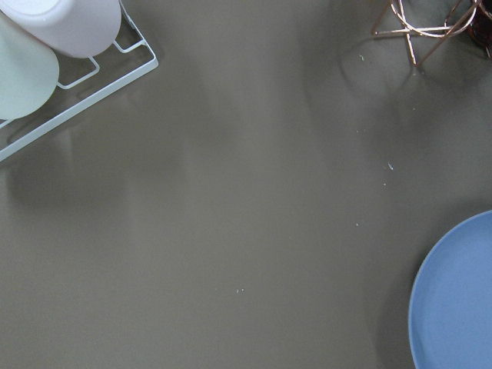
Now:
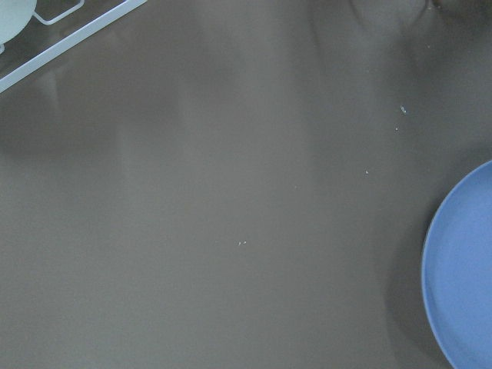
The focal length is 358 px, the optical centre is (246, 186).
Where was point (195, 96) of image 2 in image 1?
[198, 153]
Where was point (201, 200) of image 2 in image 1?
[202, 250]
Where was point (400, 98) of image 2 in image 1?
[387, 156]
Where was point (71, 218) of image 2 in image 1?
[80, 267]
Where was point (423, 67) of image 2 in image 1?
[409, 127]
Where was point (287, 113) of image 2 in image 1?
[282, 169]
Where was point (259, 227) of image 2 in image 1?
[256, 277]
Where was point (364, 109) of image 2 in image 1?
[354, 166]
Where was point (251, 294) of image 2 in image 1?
[248, 342]
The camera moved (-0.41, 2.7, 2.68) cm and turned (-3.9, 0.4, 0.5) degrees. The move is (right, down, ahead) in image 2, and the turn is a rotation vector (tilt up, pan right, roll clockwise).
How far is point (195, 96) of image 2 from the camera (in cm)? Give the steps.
In image 1: (198, 153)
Lens distortion: small
Without the rotation = (198, 153) rotated by (3.9, -0.4, -0.5) degrees = (195, 129)
Shift in y = 129 - 96 = 33 px
Pixels from centre = 129 - 186 = -57 px
Depth = (focal length · move down - pixels from centre · move ahead) / shift = (358 · 2.7 - (-57) · 2.68) / 33 = (966.6 - (-152.76)) / 33 = 1119.36 / 33 = 33.9 cm
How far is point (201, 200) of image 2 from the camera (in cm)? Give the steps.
In image 1: (202, 250)
Lens distortion: small
Without the rotation = (202, 250) rotated by (3.9, -0.4, -0.5) degrees = (200, 226)
Shift in y = 226 - 200 = 26 px
Pixels from centre = 226 - 186 = 40 px
Depth = (focal length · move down - pixels from centre · move ahead) / shift = (358 · 2.7 - 40 · 2.68) / 26 = (966.6 - 107.2) / 26 = 859.4 / 26 = 33.1 cm
